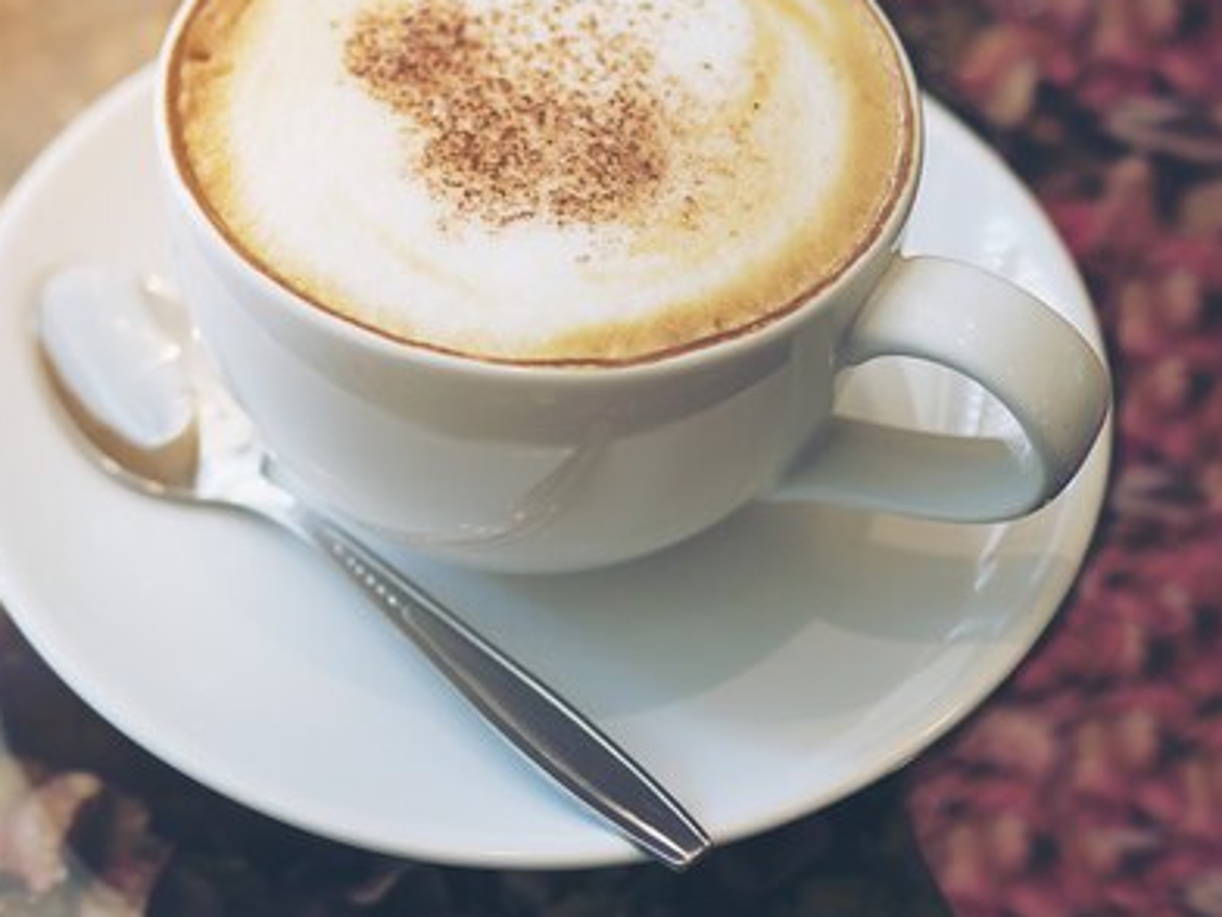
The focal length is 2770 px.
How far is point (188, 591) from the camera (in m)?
0.357
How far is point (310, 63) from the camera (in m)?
0.348
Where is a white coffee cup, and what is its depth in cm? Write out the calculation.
Pixel: (634, 413)
Endpoints: (204, 338), (1101, 413)
Size in the image = sqrt((1101 - 204)^2 + (413 - 338)^2) = 900 px
True size ≈ 10.5 cm
Distance = focal length * true size / size in the image = 2770 * 10.5 / 900 = 32.3 cm
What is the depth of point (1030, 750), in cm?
36.3
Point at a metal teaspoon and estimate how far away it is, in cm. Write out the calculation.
Pixel: (232, 466)
Endpoints: (45, 297), (693, 859)
Size in the image = sqrt((693 - 45)^2 + (859 - 297)^2) = 858 px
True size ≈ 11.5 cm
Distance = focal length * true size / size in the image = 2770 * 11.5 / 858 = 37.1 cm
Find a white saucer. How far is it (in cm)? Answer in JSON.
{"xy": [628, 644], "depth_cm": 34.9}
